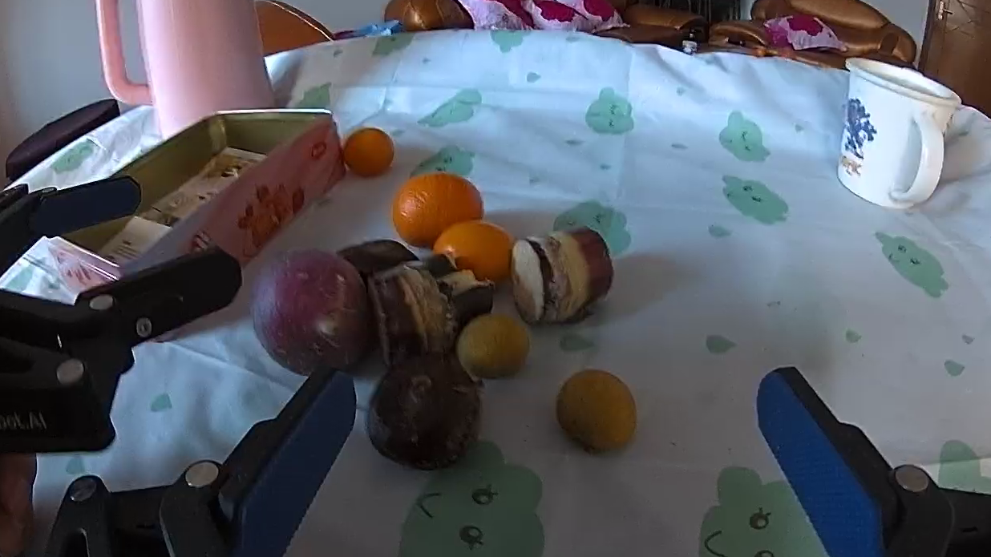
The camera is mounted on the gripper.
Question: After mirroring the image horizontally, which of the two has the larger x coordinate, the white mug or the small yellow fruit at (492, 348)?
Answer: the small yellow fruit

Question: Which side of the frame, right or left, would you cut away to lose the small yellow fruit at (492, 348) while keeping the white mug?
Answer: left

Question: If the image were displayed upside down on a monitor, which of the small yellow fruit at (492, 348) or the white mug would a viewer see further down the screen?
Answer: the white mug

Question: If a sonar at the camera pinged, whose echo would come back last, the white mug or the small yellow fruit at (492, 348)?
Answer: the white mug

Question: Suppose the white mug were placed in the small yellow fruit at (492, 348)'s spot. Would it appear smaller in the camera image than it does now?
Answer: no

